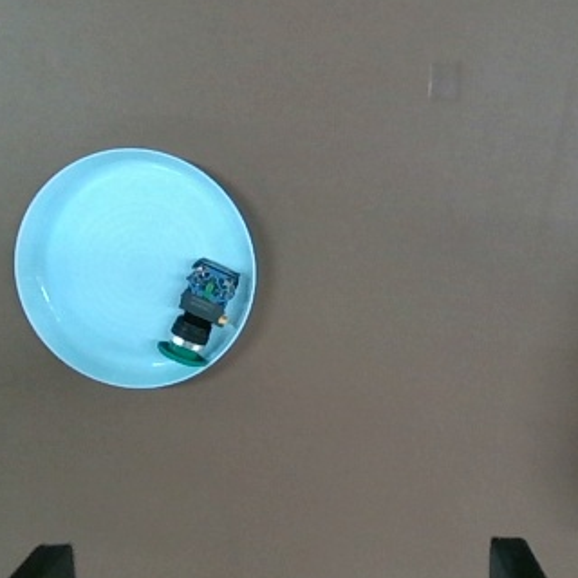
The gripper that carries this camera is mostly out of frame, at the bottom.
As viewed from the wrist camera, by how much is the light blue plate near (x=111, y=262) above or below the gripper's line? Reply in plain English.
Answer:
You need 4.8 cm up.
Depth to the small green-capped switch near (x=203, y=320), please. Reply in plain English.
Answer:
Roughly 52.9 cm.
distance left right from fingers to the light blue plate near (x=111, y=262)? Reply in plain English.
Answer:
For the light blue plate near (x=111, y=262): 16.1 cm to the left.
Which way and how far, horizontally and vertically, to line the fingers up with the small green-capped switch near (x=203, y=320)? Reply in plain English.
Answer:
Move 8.7 cm to the left and 0.5 cm up.
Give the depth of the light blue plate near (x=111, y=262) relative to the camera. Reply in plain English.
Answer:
Maybe 54.4 cm.
